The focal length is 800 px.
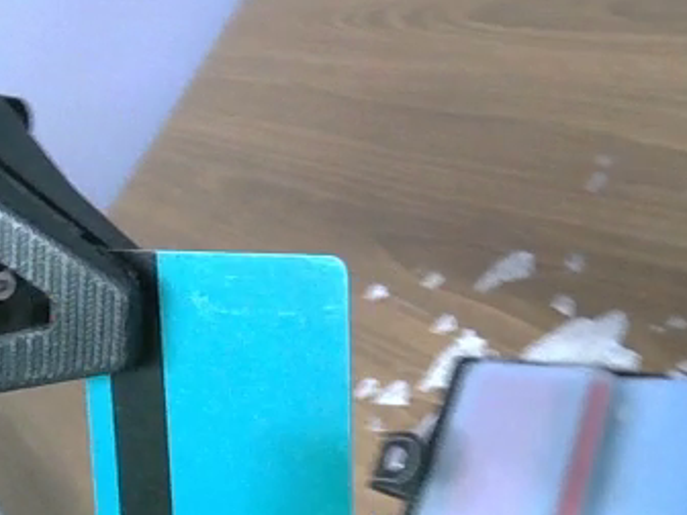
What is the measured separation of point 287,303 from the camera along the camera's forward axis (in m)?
0.122

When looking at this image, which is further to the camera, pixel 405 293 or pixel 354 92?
pixel 354 92

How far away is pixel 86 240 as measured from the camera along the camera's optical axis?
0.464 ft

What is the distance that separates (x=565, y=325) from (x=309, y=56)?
32.3cm

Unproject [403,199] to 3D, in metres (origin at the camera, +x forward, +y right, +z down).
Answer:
(0.417, 0.031, -0.029)

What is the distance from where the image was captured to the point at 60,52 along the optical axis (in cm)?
66.6

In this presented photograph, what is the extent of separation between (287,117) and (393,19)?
3.68 inches

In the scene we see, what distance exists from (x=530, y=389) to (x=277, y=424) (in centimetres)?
18.6

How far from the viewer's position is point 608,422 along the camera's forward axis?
10.51 inches

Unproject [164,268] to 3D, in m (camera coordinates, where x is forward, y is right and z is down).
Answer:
(0.131, -0.029, 0.002)

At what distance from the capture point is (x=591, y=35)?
386 mm

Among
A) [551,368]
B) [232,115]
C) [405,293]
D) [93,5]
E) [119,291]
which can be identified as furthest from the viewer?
[93,5]

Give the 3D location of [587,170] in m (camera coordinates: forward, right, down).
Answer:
(0.344, 0.104, -0.037)

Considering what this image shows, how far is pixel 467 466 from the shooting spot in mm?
293

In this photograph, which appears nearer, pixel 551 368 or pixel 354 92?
pixel 551 368

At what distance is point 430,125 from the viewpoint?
0.435 metres

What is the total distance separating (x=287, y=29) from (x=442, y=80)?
0.204 metres

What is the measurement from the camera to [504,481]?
278mm

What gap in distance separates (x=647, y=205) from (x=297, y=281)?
0.232 m

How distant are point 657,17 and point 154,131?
18.65 inches

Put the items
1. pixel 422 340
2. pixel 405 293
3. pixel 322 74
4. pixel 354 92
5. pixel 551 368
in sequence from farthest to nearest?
pixel 322 74 → pixel 354 92 → pixel 405 293 → pixel 422 340 → pixel 551 368

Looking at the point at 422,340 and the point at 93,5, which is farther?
the point at 93,5

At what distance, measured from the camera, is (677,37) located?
34.9 centimetres
